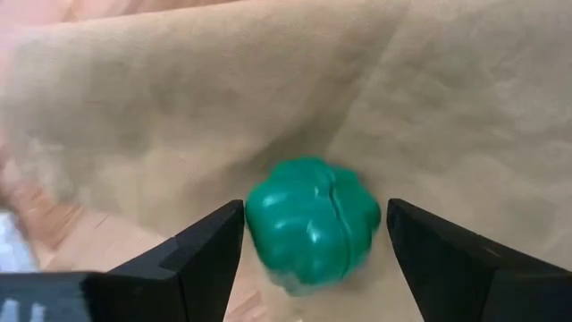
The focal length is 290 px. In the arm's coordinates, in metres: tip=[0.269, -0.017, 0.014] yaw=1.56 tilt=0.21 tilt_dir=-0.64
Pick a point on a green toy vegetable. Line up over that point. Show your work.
Green toy vegetable: pixel (312, 223)
Spot straight below the gripper: (320, 210)
Gap right in the picture ≈ -0.002 m
Gap up in the picture ≈ 0.009 m (measured parallel to the ground, though from here the point appears below the landing spot)
Picture right, in the arm's axes = (cos(yaw), sin(yaw)) = (cos(1.56), sin(1.56)) = (0.011, 1.000)
Picture up, in the arm's axes = (-sin(yaw), cos(yaw)) = (-1.000, 0.011)
Move = gap right * picture right + gap up * picture up = -0.002 * (0.011, 1.000) + 0.009 * (-1.000, 0.011) = (-0.009, -0.002) m
Goal = tip + move = (0.269, -0.017) + (-0.009, -0.002) = (0.260, -0.019) m
Length of the move = sqrt((-0.009)^2 + (-0.002)^2) = 0.009 m
Lined up already (within 0.02 m)? 0.009 < 0.02, so yes
